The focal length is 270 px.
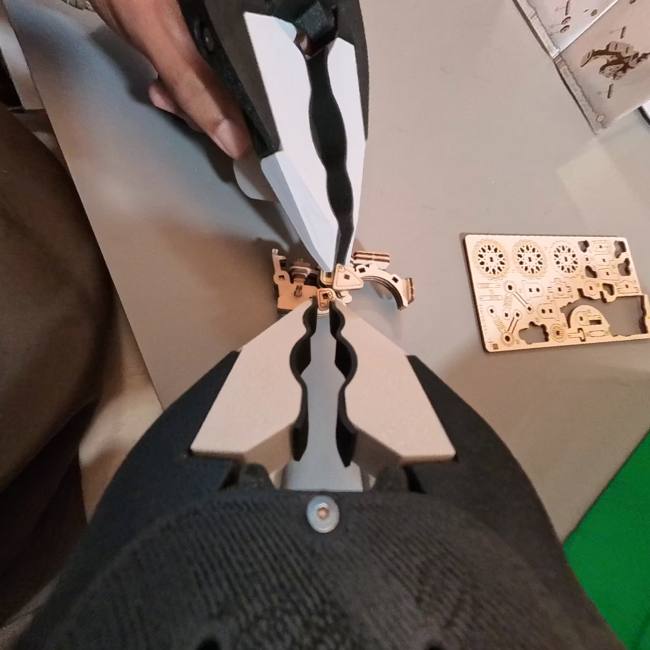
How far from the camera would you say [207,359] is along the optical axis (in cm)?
16.0

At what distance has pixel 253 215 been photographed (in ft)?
0.598

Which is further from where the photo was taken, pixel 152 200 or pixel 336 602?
pixel 152 200

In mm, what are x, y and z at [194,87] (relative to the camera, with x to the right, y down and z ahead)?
(-56, -102, 117)

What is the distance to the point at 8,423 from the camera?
145 mm

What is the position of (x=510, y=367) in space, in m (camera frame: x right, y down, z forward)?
(0.135, 0.031, 0.199)

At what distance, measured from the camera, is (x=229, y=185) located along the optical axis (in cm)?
18.3

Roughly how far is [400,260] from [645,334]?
8.67 inches

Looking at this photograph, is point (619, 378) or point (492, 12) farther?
point (492, 12)

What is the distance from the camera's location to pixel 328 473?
0.529 feet

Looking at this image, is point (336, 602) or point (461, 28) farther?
point (461, 28)

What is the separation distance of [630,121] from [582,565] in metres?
0.408

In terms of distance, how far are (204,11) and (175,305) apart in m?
0.126

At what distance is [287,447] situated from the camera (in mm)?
71

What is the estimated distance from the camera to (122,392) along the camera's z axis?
203 mm

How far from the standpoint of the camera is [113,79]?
0.180 meters

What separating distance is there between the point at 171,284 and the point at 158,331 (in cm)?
2.9
